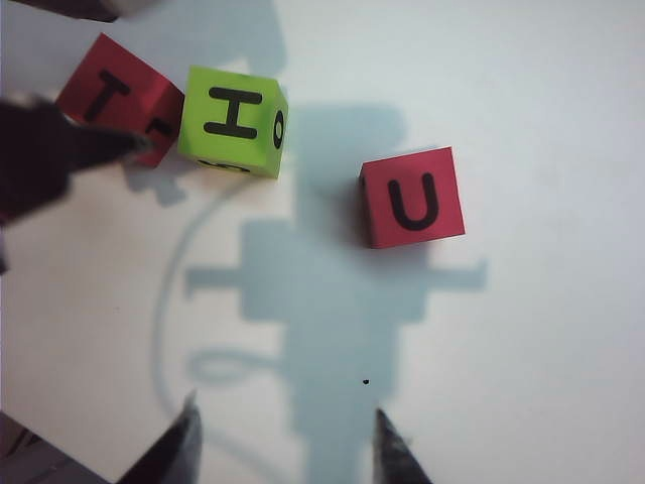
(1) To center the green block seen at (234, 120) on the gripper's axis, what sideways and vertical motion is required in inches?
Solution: 1.9 inches to the left, then 0.1 inches up.
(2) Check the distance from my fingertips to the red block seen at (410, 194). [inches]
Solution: 7.2 inches.
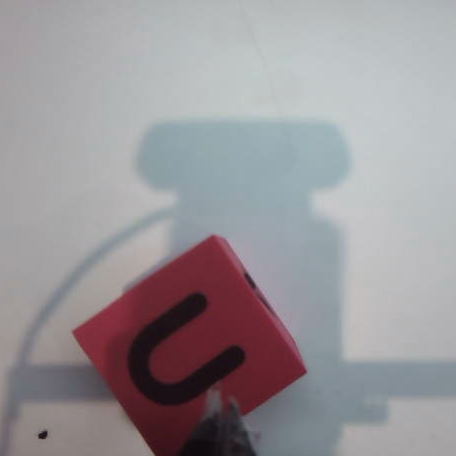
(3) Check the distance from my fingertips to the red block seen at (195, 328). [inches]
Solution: 1.7 inches.
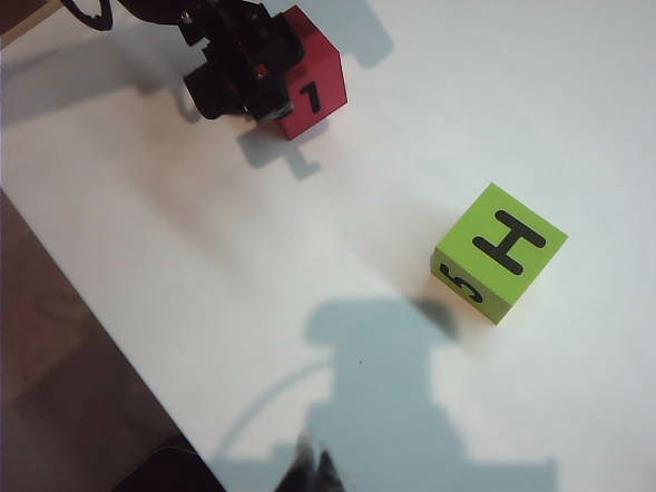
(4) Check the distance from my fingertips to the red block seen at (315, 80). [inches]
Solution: 10.9 inches.
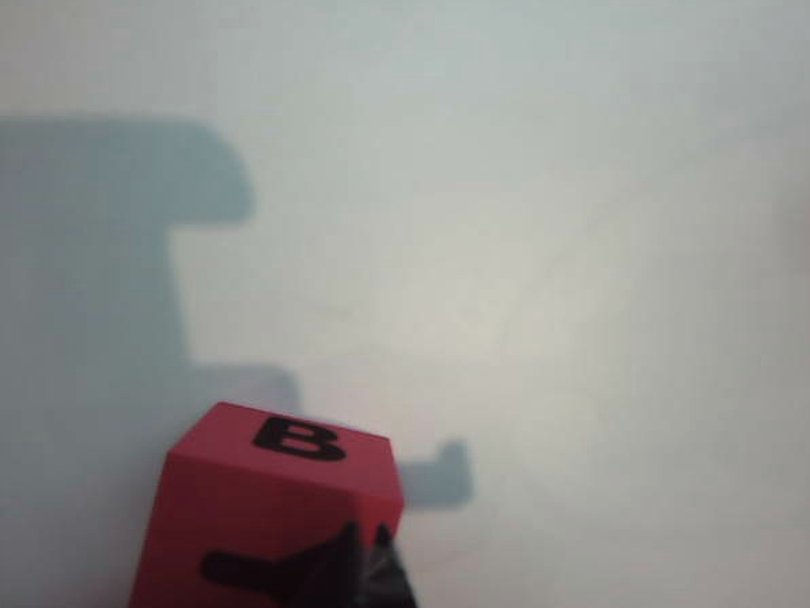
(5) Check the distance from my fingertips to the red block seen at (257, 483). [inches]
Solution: 1.7 inches.
